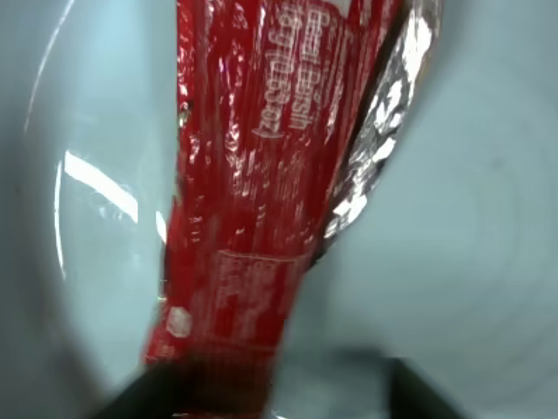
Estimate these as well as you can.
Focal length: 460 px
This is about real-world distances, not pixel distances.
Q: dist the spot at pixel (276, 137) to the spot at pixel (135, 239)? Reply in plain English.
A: The distance is about 4.5 centimetres.
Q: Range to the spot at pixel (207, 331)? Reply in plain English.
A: Depth: 9.0 centimetres.
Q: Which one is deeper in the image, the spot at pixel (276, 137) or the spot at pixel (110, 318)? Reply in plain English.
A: The spot at pixel (110, 318) lies farther out.
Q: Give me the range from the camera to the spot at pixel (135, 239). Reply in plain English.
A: About 10.3 centimetres.
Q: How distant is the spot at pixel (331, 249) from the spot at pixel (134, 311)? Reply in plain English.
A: Estimated: 4.8 centimetres.
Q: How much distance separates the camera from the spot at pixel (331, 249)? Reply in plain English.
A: Its depth is about 9.8 centimetres.
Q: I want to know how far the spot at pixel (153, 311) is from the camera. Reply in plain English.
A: That's 10.5 centimetres.
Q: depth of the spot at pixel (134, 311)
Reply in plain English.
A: Its depth is about 10.6 centimetres.
